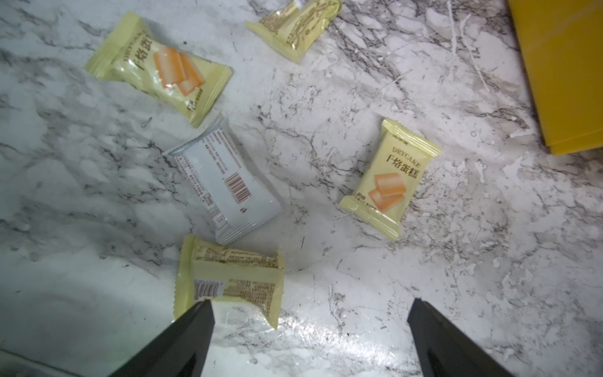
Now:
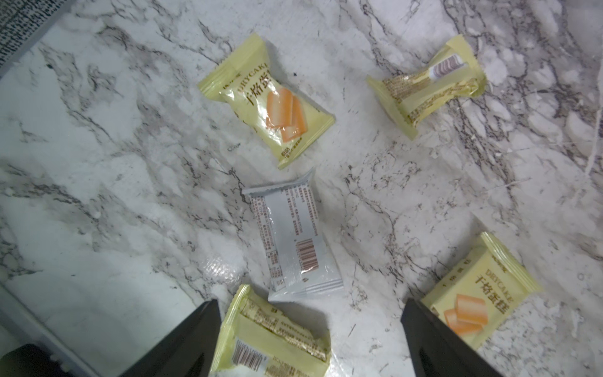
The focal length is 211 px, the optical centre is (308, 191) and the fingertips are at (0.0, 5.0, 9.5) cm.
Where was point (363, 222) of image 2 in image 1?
[284, 149]
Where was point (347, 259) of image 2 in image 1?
[280, 184]
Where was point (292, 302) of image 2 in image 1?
[241, 237]
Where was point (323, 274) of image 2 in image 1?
[258, 200]
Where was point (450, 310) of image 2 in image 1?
[373, 190]
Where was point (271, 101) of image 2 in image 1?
[159, 61]
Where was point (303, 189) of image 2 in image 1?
[217, 133]
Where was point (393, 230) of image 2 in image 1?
[313, 147]
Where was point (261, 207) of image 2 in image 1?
[183, 161]
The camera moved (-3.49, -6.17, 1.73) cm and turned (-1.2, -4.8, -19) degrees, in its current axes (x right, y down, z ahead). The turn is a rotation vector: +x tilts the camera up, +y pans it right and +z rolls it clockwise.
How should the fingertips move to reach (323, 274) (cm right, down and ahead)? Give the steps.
Same point in image 1: (258, 200)
Lens distortion: small
Corrected for the turn = (258, 200) rotated by (1.2, 4.8, 19) degrees = (277, 182)
Parallax in y = 182 − 274 = -92 px
Pixels from centre = 182 − 191 = -9 px
Depth = (focal length × move down − pixels from centre × move ahead) / parallax = (211 × (-6.17) − (-9) × 1.73) / (-92) = (-1301.87 − (-15.57)) / (-92) = -1286.3 / (-92) = 14.0 cm
Right of the camera ≈ 1.0 cm
Down from the camera ≈ 5.1 cm
Offset = (right, down, depth) − fingertips = (1.0, 5.1, 14.0) − (0.0, 5.0, 9.5) = (1.0, 0.1, 4.5) cm
Would the fingertips close on that exact spot? no
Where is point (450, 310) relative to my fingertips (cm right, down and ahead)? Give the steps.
Same point in image 1: (373, 190)
Lens distortion: small, but non-square pixels can throw off triangulation
Estimated depth ≈ 14.7 cm
Right of the camera ≈ 9.9 cm
Down from the camera ≈ 7.7 cm
Offset = (right, down, depth) − fingertips = (9.9, 7.7, 14.7) − (0.0, 5.0, 9.5) = (9.9, 2.7, 5.2) cm
Would the fingertips close on that exact spot? no
